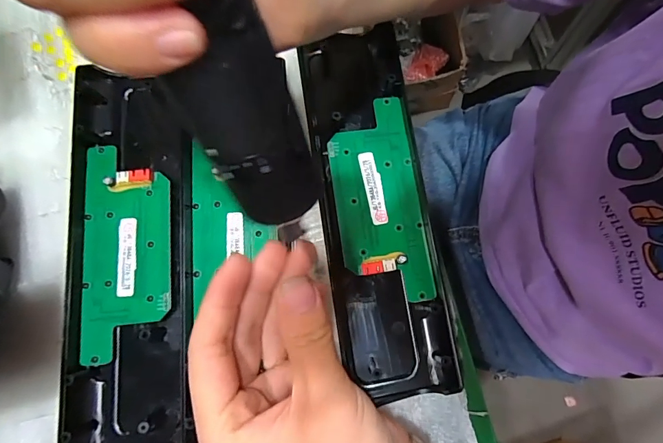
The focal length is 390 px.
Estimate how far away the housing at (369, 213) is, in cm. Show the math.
Edges: (348, 35), (403, 399)
Physical span ≈ 24.1 cm
Apparent span = √((403 - 348)² + (399 - 35)²) = 368 px
Depth = focal length · physical span / apparent span = 390 · 24.1 / 368 = 25.5 cm
